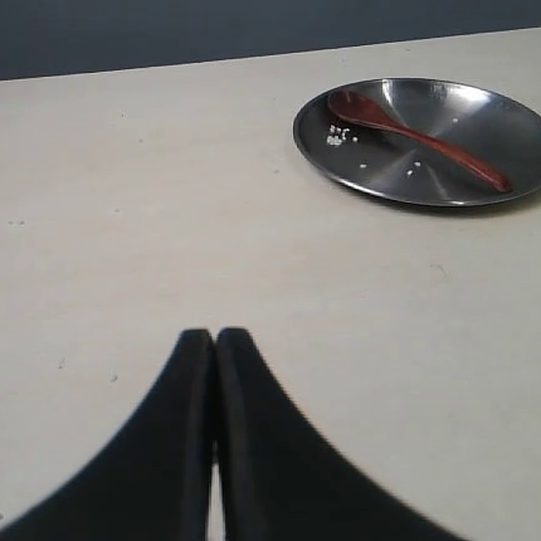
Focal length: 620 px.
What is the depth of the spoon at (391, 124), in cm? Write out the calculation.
Real size ≈ 16.2 cm
Edge pixels: (329, 96), (506, 177)
Apparent size = sqrt((506 - 329)^2 + (177 - 96)^2) = 195 px
Depth = focal length * real size / apparent size = 620 * 16.2 / 195 = 51.5 cm
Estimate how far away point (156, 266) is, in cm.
39.2
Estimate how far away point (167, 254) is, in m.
0.401
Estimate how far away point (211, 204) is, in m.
0.444
